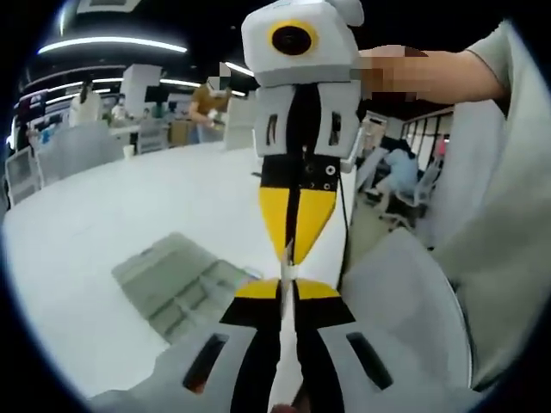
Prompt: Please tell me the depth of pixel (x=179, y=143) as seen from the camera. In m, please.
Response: 3.461 m

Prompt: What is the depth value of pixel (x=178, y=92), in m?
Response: 3.222 m

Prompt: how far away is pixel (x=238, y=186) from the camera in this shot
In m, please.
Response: 0.665 m

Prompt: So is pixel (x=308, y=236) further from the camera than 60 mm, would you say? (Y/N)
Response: Y

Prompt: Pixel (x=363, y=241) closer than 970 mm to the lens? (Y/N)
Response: N

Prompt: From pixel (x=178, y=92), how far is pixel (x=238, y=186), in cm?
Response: 424.4 cm

